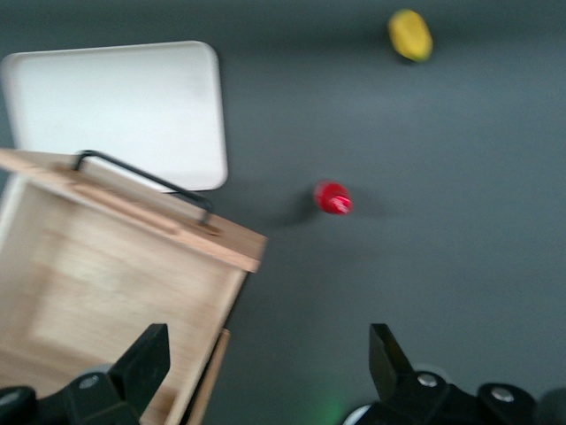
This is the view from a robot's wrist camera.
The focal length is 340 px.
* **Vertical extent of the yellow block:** 5 cm
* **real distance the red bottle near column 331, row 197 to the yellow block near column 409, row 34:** 33 cm
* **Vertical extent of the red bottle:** 19 cm
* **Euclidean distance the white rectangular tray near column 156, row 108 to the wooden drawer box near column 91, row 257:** 34 cm
